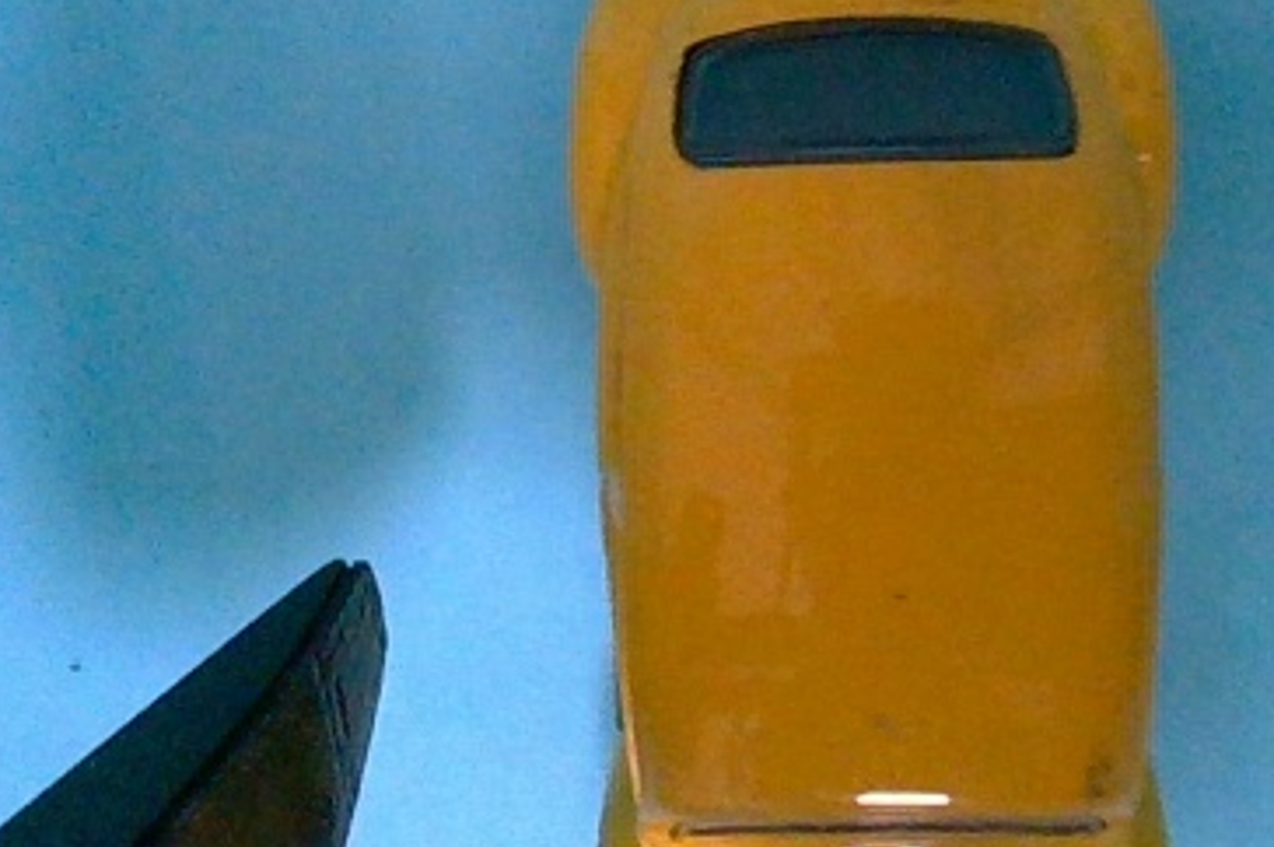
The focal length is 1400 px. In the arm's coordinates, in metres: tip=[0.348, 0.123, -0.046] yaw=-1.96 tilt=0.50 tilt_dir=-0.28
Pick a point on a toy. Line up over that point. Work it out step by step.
Toy: pixel (873, 467)
Spot straight below the gripper: (915, 573)
Error right in the picture ≈ -0.004 m
Error up in the picture ≈ 0.010 m
Picture right, in the arm's axes = (cos(yaw), sin(yaw)) = (cos(-1.96), sin(-1.96)) = (-0.379, -0.925)
Picture up, in the arm's axes = (-sin(yaw), cos(yaw)) = (0.925, -0.379)
Move = error right × picture right + error up × picture up = -0.004 × (-0.379, -0.925) + 0.010 × (0.925, -0.379) = (0.011, 0.000) m
New position = tip + move = (0.348, 0.123) + (0.011, 0.000) = (0.359, 0.123) m
Distance to move = √(0.011² + 0.000²) = 0.011 m
Lined up to begin with (within 0.02 m)? 0.011 < 0.02, so yes
